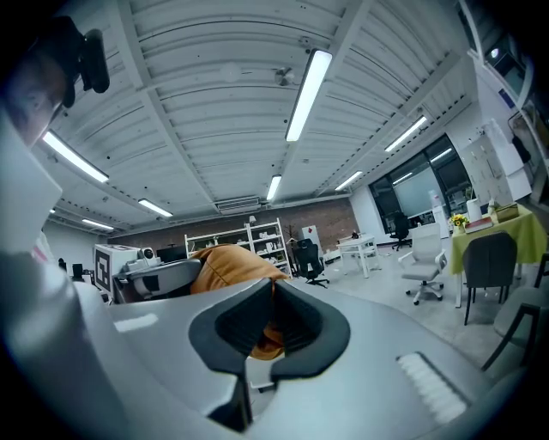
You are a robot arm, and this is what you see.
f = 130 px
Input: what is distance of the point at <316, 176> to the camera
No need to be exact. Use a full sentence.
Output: The point at <316, 176> lies at roughly 3.8 m from the camera.
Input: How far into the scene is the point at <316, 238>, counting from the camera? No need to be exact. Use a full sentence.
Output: The camera's distance to the point at <316, 238> comes out to 4.2 m.
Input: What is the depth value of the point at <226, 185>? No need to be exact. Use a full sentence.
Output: The estimated depth of the point at <226, 185> from the camera is 3.1 m.
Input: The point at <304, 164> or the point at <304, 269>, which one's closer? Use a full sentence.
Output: Of the point at <304, 269> and the point at <304, 164>, the camera is closer to the point at <304, 269>.
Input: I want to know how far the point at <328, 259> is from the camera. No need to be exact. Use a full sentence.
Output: The z-distance from the camera to the point at <328, 259> is 4.4 m.
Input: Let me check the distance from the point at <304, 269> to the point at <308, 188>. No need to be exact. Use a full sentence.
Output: Taking depth into account, the point at <304, 269> and the point at <308, 188> are 3.0 m apart.
